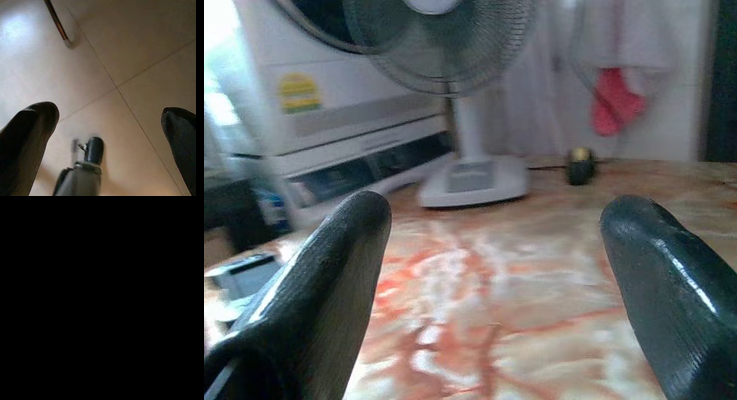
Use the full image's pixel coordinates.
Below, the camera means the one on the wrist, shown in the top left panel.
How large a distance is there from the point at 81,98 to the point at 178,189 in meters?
0.508

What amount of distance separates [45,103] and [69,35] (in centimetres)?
63.2

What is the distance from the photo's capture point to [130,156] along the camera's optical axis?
0.639 meters

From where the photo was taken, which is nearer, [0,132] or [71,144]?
[0,132]

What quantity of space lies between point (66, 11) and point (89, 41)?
0.517 feet

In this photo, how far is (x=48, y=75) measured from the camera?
671 mm

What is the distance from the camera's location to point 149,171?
0.633 metres

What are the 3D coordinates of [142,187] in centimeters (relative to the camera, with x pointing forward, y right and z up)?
(63.4, 17.1, -34.3)

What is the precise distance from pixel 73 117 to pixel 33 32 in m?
0.391

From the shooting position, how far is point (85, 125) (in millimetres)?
657

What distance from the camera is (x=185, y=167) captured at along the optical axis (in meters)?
0.079

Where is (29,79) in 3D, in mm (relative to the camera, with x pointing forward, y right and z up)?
(677, -282, 76)

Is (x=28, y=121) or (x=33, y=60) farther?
(x=33, y=60)

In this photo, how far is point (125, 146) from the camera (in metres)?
0.642

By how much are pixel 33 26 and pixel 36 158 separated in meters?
0.731

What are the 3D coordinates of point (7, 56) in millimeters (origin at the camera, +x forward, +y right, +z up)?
(689, -379, 175)

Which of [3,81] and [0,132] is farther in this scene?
[3,81]

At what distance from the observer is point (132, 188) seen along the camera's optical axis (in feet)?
2.084

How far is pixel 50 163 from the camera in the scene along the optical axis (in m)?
0.659

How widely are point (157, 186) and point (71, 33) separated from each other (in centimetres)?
68.3

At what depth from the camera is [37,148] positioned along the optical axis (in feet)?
0.242
